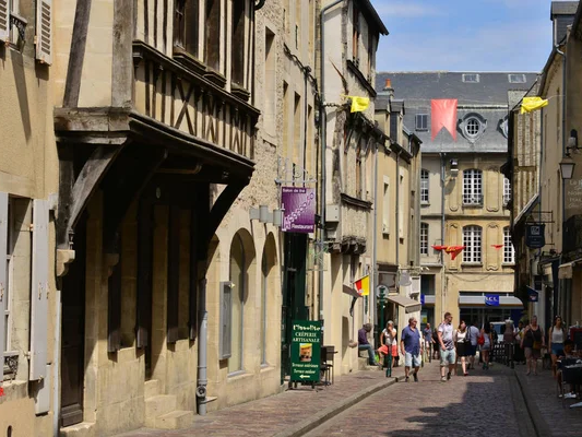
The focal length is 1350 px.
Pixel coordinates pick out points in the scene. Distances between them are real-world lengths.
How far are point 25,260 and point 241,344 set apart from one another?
10.8m

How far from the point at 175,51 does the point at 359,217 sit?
21746 mm

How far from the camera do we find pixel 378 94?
4885 centimetres

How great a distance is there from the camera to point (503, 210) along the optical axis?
7791 centimetres

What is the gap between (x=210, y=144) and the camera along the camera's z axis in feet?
54.4

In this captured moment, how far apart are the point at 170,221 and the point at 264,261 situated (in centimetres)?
680

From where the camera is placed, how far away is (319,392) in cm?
2613

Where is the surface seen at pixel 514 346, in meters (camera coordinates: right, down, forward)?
(7.71, 4.42, 46.52)

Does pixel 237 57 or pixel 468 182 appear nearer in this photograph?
pixel 237 57

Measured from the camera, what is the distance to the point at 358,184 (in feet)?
125

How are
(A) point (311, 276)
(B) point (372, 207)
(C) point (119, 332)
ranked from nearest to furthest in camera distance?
(C) point (119, 332) → (A) point (311, 276) → (B) point (372, 207)

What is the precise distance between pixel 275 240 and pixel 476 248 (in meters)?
54.0

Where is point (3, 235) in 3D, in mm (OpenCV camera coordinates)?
(-2549, 150, 11969)

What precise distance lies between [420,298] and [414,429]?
47.8 meters

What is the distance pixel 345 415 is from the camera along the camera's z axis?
21.9 m

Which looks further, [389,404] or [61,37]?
[389,404]

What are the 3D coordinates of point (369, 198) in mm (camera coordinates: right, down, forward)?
(2362, -607, 40538)

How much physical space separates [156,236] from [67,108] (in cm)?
492

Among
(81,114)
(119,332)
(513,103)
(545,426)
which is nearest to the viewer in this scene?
(81,114)

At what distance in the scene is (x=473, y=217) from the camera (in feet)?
256

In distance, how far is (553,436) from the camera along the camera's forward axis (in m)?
17.5

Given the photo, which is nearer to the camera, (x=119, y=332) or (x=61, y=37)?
(x=61, y=37)

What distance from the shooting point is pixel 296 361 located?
26.5 m
